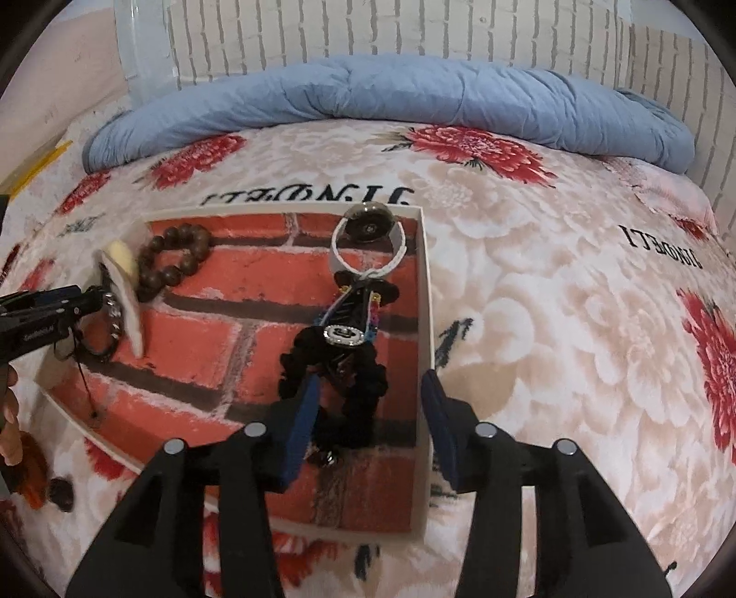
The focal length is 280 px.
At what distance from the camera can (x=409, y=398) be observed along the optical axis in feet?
0.528

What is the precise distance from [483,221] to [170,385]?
0.315m

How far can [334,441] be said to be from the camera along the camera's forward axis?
0.134 m

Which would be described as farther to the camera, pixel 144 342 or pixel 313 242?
pixel 313 242

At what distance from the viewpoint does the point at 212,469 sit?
6.2 centimetres

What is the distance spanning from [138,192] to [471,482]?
25.38 inches

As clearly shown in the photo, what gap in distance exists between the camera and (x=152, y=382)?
15.9 centimetres

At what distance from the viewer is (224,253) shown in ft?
0.808

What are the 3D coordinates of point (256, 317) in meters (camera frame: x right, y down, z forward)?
(-0.083, 0.012, 0.199)

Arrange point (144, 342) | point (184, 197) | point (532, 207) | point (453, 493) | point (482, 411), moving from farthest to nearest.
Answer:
1. point (184, 197)
2. point (532, 207)
3. point (144, 342)
4. point (482, 411)
5. point (453, 493)

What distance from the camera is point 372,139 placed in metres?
0.440

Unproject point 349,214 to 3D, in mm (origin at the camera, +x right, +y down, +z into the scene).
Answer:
(-16, -70, 219)

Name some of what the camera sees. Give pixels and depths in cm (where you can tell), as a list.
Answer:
- white brick-patterned wall [414,32]
- rolled blue quilt [391,96]: 47.6 cm

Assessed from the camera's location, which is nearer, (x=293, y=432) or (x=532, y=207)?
(x=293, y=432)

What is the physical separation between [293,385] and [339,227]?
0.122 m

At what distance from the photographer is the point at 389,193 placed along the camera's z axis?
308mm

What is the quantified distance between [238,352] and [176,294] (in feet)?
0.326

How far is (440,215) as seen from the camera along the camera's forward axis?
0.916 feet
